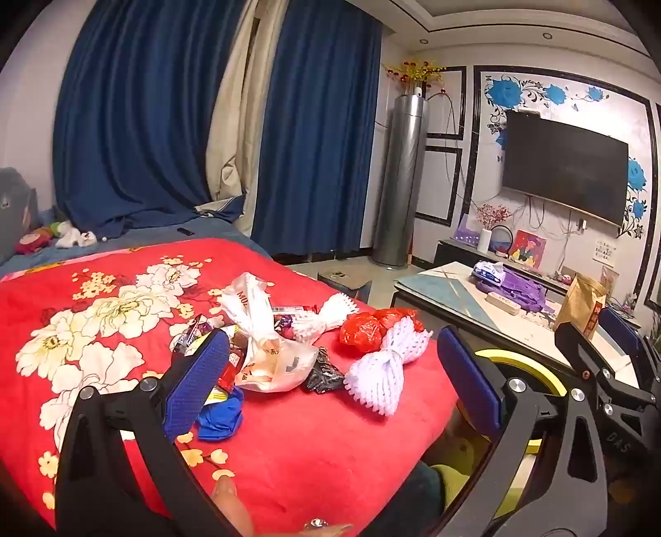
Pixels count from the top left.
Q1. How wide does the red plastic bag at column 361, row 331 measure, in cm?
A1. Just about 5.4 centimetres.

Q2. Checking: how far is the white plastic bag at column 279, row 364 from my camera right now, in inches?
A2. The depth is 8.2 inches.

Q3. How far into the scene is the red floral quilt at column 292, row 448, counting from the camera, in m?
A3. Roughly 0.172 metres.

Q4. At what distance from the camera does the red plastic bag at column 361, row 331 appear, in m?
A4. It's roughly 0.302 metres from the lens.

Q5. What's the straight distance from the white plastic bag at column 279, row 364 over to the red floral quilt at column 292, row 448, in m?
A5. 0.078 metres or so.

